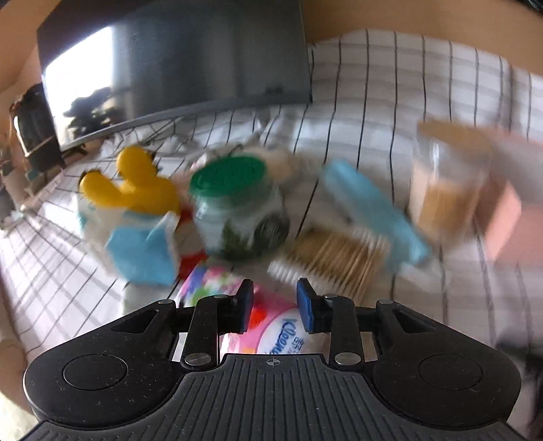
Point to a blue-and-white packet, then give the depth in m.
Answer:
[146, 251], 0.185 m

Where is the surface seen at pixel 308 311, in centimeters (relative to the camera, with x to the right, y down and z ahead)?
(1.5, 3.6, 9.9)

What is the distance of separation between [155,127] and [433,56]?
1.678 ft

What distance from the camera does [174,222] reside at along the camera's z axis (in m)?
0.189

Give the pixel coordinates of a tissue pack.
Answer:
(271,322)

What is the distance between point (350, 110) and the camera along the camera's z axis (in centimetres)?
32.8

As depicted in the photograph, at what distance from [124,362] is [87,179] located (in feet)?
0.681

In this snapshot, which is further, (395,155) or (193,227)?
(395,155)

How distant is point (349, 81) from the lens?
0.334 metres

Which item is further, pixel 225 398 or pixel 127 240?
pixel 127 240

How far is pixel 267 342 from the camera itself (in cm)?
13.0

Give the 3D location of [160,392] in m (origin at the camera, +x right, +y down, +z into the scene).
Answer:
(-0.026, 0.040, 0.045)

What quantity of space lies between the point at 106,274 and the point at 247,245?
165mm

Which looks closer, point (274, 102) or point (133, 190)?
point (133, 190)

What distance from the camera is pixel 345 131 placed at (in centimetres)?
33.3

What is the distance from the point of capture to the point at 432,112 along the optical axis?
0.296m

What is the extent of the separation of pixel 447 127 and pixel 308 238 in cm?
14.8

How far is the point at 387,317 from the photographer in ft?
0.255

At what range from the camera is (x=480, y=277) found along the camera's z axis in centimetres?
15.9
